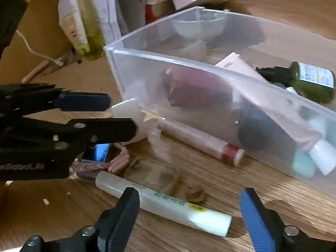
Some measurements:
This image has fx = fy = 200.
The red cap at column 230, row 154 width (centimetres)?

1.7

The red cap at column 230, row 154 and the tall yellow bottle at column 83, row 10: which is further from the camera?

tall yellow bottle

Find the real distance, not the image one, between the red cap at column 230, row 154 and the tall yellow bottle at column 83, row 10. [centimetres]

34.3

